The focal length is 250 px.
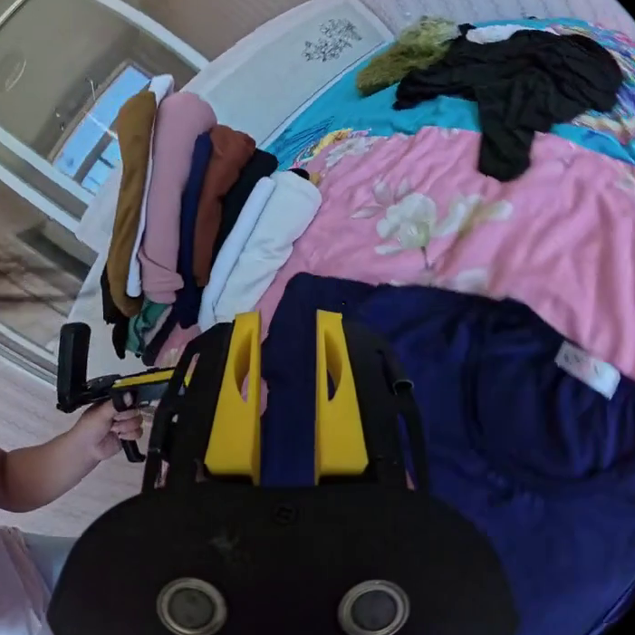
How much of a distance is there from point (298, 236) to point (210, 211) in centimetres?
15.2

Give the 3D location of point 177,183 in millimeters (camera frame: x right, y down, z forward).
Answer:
(-193, -192, 297)

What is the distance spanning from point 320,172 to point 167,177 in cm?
34.0

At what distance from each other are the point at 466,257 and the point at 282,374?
0.24m

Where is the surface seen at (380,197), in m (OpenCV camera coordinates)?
(0.094, -0.170, 0.342)

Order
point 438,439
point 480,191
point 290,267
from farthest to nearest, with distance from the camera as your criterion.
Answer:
point 290,267
point 480,191
point 438,439

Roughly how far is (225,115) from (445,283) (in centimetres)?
112.6

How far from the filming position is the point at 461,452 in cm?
16.2

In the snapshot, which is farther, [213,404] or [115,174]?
[115,174]

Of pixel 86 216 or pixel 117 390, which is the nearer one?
pixel 117 390

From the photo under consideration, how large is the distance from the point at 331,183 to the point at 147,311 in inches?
20.97

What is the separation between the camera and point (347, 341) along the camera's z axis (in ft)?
0.33

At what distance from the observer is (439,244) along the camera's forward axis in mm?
256

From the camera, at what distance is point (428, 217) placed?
0.28 m

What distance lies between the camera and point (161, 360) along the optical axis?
0.59 meters

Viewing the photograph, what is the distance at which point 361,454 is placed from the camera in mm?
64

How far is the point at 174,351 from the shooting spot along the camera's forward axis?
555mm

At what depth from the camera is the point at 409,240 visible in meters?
0.28

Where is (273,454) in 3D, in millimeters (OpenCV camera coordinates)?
(-45, 150, 255)

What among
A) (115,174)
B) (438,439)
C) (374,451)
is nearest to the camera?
(374,451)

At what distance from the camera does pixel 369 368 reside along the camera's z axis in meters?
0.09

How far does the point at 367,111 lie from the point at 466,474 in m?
0.80

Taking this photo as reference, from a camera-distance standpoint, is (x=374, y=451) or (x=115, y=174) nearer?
(x=374, y=451)
